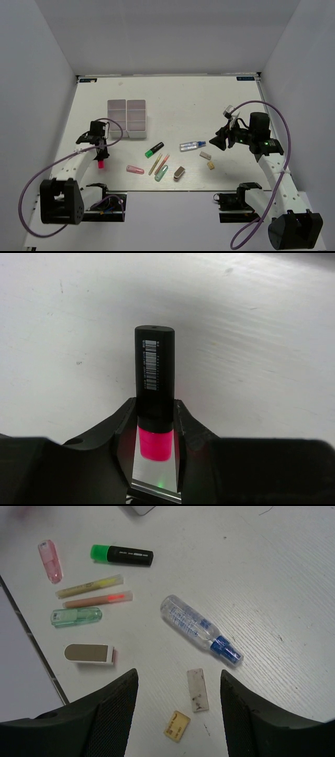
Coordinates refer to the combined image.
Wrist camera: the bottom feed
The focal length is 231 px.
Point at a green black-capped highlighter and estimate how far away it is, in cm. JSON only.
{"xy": [122, 555], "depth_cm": 36.6}
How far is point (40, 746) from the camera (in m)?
0.052
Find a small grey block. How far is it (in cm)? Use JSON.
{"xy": [198, 689], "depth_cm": 30.0}
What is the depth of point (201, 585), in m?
0.344
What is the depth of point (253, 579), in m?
0.331
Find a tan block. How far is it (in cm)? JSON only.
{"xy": [177, 726], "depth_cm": 29.4}
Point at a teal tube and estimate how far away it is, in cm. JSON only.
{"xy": [76, 616], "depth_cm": 36.0}
